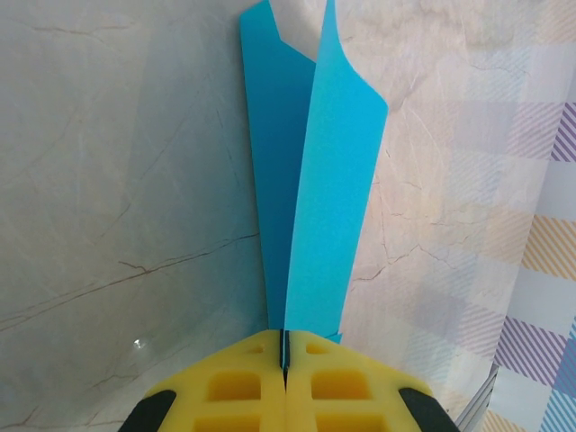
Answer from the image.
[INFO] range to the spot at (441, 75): 18.2 centimeters
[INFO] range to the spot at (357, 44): 12.7 centimeters
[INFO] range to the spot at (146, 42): 7.5 centimeters
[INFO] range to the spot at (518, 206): 40.6 centimeters
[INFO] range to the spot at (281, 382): 6.4 centimeters
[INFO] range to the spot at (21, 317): 7.0 centimeters
